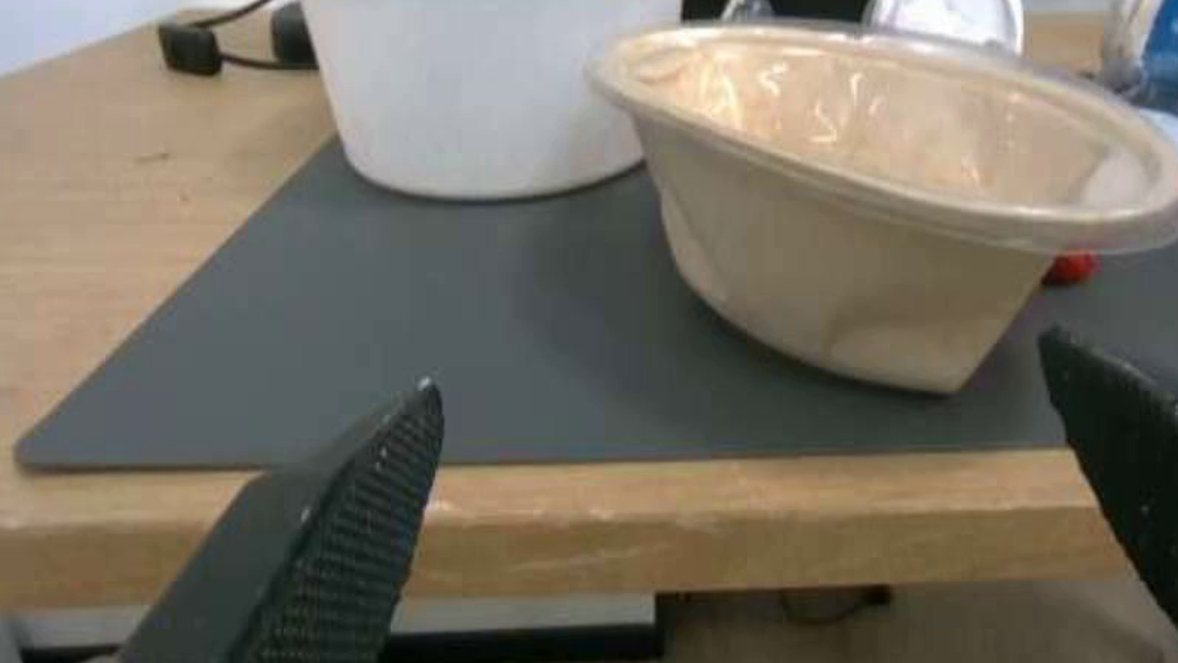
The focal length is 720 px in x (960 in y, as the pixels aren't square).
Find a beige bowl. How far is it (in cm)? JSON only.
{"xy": [884, 198], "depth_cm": 18.2}
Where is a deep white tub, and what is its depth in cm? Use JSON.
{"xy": [476, 42], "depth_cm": 32.4}
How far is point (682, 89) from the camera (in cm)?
30.8
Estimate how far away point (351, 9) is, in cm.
32.5
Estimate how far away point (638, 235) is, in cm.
33.8
